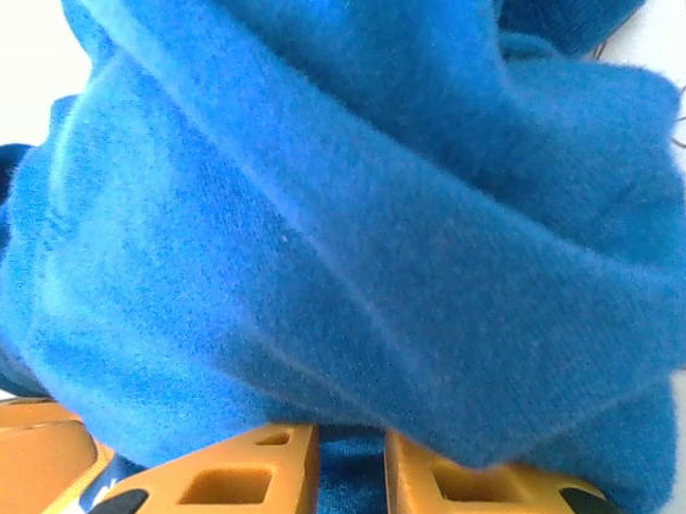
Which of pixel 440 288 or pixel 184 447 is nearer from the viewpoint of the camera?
pixel 440 288

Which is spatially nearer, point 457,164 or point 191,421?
point 457,164

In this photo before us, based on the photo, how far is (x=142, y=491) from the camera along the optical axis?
0.211ft

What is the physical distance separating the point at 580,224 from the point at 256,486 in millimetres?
59

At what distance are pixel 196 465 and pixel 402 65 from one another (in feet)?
0.206

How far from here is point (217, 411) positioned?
7.8cm

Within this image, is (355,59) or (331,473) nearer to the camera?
(355,59)

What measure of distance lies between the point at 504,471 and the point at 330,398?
2.8cm

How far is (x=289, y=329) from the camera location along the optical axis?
64mm

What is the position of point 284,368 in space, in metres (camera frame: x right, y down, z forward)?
(-0.008, 0.016, 0.068)

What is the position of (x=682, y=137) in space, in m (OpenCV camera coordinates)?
(0.047, -0.017, 0.066)

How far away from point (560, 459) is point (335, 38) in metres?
0.061

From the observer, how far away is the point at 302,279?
62 millimetres

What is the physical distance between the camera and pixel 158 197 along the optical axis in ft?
0.218

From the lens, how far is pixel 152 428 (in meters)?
0.085

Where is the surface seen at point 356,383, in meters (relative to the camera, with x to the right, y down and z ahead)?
(0.002, 0.017, 0.065)

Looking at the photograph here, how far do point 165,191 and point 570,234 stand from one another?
0.053 m

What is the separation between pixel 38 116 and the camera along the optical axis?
10.64 inches

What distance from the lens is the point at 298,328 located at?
64 mm

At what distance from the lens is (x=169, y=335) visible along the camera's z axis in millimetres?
71

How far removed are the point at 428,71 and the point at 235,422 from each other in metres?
0.060
